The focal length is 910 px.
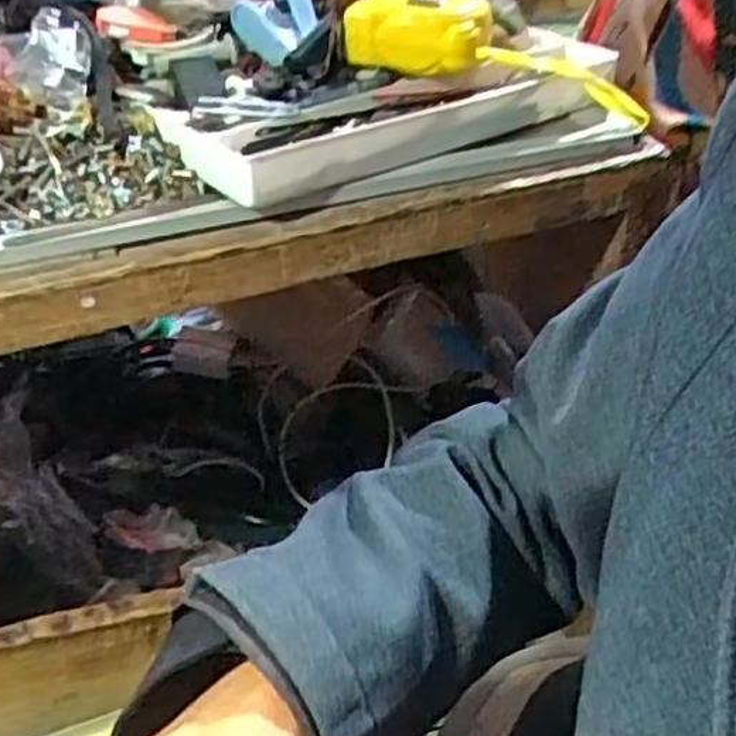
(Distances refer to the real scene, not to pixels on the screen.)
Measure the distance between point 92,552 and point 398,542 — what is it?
1.347 ft

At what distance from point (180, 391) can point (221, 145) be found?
1.210 ft

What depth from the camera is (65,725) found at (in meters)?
0.43

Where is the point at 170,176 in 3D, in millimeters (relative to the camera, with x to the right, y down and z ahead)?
(-104, -101, 484)

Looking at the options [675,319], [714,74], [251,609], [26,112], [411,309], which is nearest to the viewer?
[675,319]

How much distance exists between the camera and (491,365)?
0.81 m

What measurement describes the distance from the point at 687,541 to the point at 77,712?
0.30m

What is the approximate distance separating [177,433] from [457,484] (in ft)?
1.41

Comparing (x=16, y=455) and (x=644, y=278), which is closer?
(x=644, y=278)

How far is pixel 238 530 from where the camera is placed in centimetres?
78.3

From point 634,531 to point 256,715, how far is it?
0.463ft

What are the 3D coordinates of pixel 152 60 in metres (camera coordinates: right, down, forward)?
(-0.128, -0.183, 0.544)

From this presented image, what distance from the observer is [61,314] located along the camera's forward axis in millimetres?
446

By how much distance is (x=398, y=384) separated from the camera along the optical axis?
830mm

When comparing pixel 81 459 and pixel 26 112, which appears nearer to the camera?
pixel 26 112

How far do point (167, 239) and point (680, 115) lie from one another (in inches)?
32.49

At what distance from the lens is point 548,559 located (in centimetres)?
41.9

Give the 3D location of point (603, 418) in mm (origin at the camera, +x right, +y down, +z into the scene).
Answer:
(92, 20, 352)

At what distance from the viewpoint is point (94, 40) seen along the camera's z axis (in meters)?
0.54

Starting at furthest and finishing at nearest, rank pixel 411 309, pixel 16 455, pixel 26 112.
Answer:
pixel 411 309 > pixel 16 455 > pixel 26 112

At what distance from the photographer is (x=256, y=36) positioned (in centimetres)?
55.2

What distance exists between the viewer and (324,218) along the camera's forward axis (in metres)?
0.48

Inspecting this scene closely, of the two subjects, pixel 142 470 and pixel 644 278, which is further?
pixel 142 470
